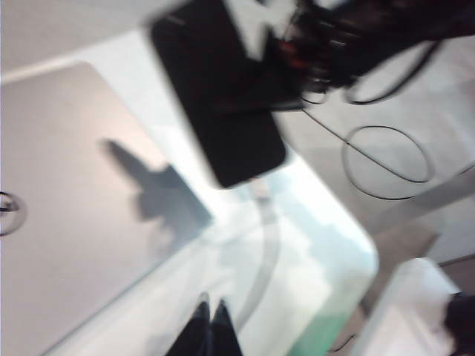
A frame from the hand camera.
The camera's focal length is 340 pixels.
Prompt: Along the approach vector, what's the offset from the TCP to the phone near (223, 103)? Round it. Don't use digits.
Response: Twenty-two centimetres.

